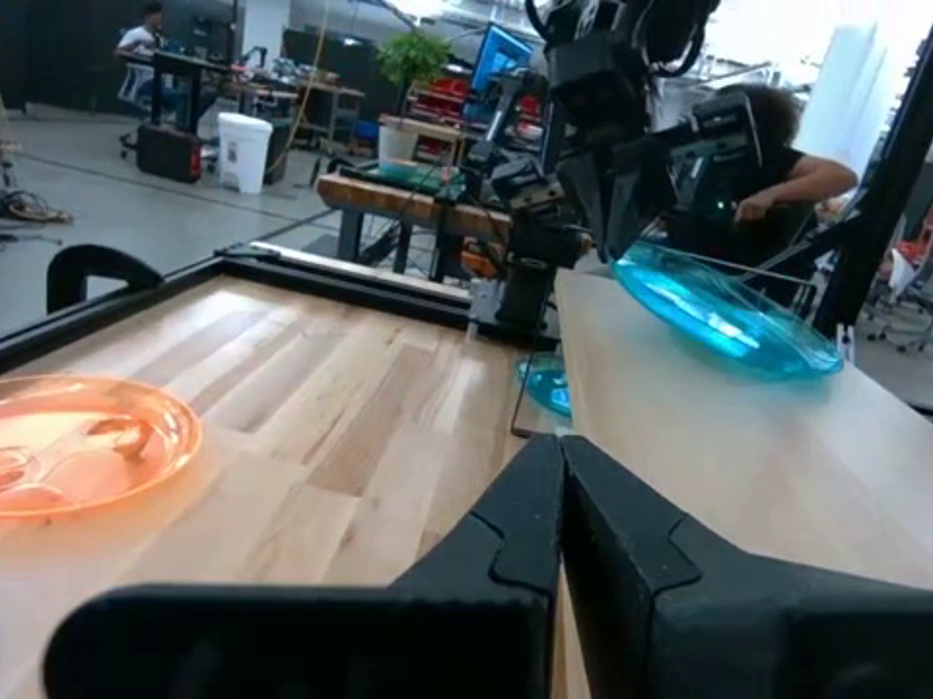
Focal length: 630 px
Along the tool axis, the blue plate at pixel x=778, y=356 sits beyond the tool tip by 24.2 cm.
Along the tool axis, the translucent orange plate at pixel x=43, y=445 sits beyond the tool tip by 24.9 cm.
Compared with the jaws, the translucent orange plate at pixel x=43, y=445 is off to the left.
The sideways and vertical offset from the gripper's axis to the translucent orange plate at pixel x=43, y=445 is 30.1 cm to the left and 13.1 cm down.
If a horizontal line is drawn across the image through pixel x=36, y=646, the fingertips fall above it.
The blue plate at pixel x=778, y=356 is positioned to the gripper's right.
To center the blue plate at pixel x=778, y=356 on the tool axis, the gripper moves 14.4 cm to the right and 6.8 cm down.
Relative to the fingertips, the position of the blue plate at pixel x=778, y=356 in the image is higher.
